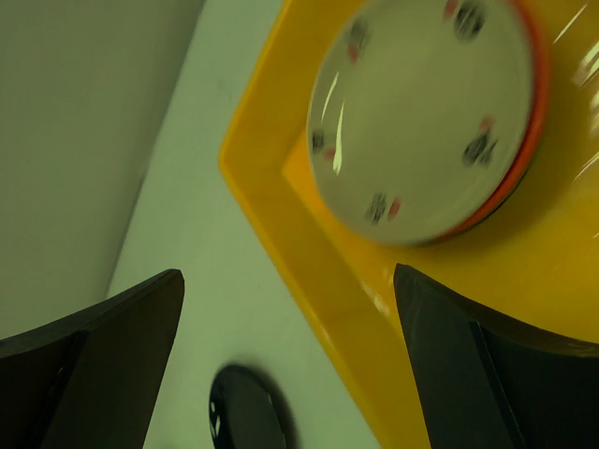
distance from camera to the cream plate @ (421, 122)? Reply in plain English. 217mm, roughly.
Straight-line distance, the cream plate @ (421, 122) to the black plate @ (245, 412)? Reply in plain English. approx 350mm
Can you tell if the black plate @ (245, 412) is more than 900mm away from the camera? No.
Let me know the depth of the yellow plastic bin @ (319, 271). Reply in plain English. The depth is 277mm.
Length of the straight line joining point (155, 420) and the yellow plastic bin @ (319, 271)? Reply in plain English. 532mm
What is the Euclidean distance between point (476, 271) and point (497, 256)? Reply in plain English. 16mm or so.
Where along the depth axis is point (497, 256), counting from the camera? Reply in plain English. The depth is 214mm.
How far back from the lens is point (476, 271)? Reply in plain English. Maybe 224mm.
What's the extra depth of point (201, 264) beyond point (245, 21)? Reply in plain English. 80mm.
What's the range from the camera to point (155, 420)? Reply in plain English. I'd estimate 629mm.
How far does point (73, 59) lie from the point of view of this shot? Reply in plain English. Point (73, 59) sits about 497mm away.
